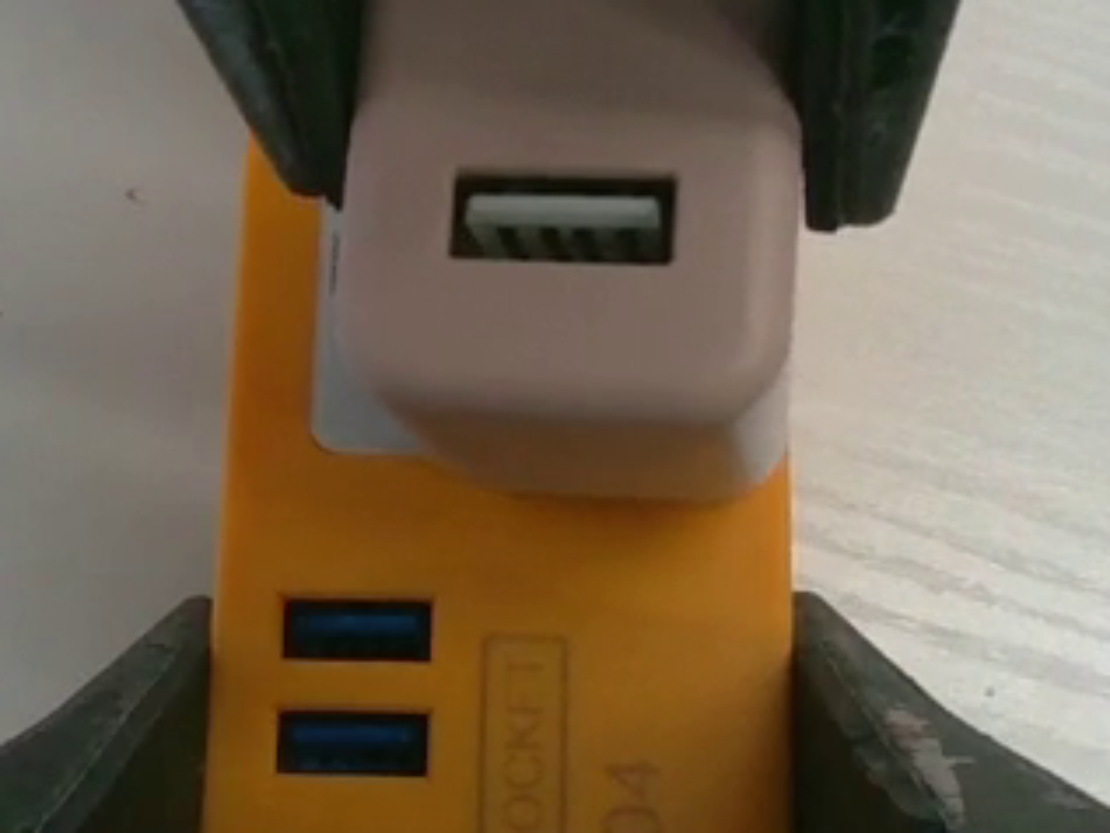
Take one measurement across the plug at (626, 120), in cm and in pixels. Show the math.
True span ≈ 2.5 cm
Endpoints: (359, 105), (799, 131)
Apparent span = √((799 − 359)² + (131 − 105)²) = 441 px
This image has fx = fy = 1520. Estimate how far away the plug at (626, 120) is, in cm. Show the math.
Depth = focal length × true span ÷ apparent span = 1520 × 2.5 ÷ 441 = 8.6 cm
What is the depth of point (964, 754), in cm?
10.1
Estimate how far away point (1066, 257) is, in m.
0.17
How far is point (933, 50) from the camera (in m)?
0.08
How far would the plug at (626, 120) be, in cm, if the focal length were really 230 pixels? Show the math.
Depth = focal length × true span ÷ apparent span = 230 × 2.5 ÷ 441 = 1.3 cm
